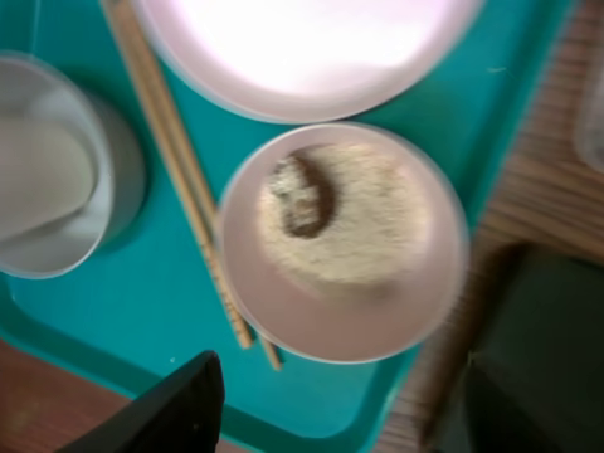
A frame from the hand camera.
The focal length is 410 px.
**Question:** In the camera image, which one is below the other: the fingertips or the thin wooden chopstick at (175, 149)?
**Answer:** the fingertips

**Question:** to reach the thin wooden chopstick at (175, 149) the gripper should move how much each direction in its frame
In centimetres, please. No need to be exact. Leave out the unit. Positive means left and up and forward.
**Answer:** 10, 1, 17

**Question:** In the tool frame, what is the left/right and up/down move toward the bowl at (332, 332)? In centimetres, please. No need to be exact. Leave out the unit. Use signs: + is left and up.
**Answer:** 1, -8

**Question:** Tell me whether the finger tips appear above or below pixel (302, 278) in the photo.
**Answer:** below

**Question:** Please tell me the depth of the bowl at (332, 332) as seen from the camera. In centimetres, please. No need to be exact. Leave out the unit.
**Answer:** 23

